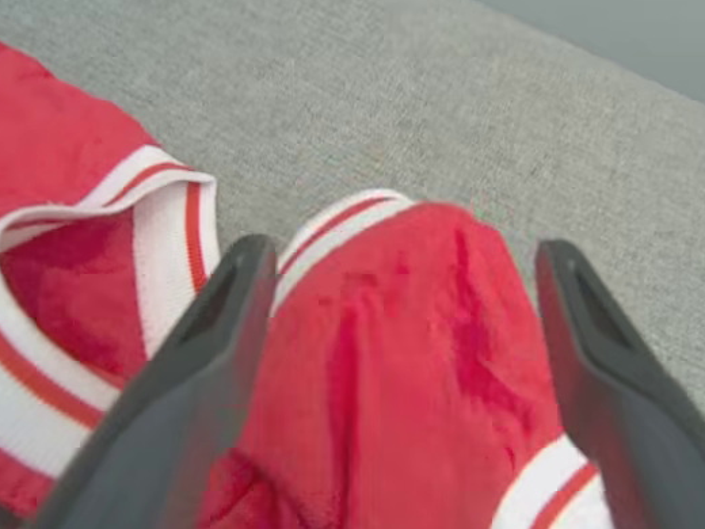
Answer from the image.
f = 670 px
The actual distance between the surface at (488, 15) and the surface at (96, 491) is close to 23.5cm.
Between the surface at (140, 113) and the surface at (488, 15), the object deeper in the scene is the surface at (488, 15).
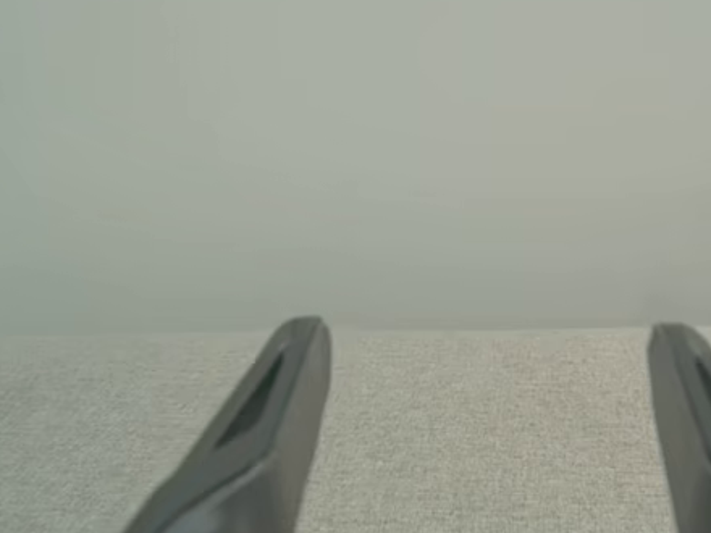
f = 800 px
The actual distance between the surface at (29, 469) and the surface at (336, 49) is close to 41.2cm.
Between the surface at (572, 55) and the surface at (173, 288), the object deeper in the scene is the surface at (173, 288).
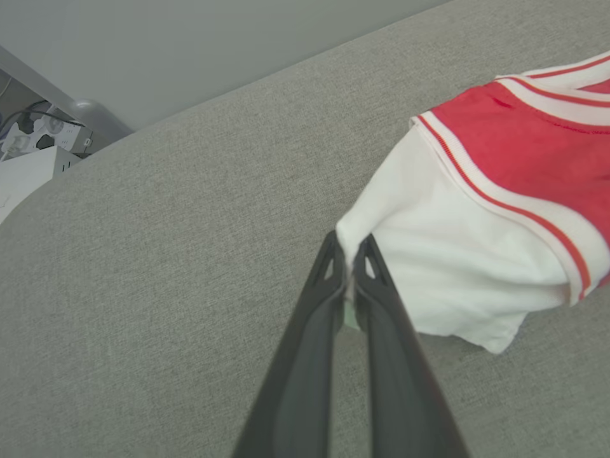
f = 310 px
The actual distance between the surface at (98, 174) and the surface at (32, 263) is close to 8.4cm.
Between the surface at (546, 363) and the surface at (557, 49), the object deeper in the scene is the surface at (557, 49).
